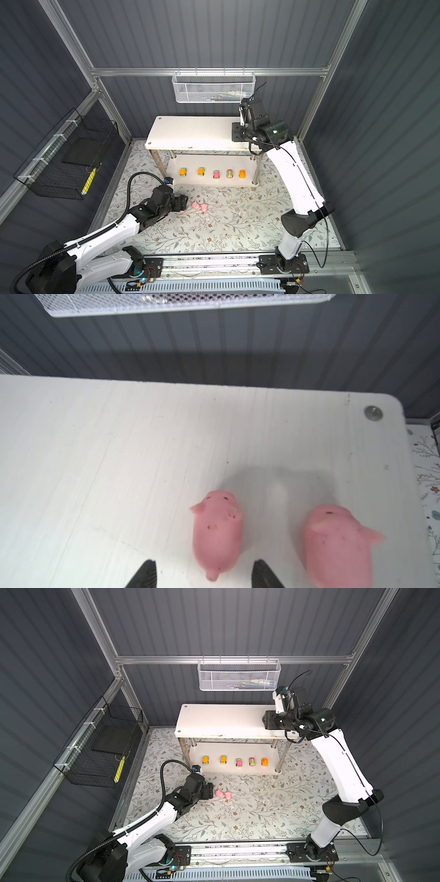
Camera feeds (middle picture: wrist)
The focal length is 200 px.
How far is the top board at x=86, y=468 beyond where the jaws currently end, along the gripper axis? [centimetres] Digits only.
9.3
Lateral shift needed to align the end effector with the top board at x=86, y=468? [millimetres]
104 left
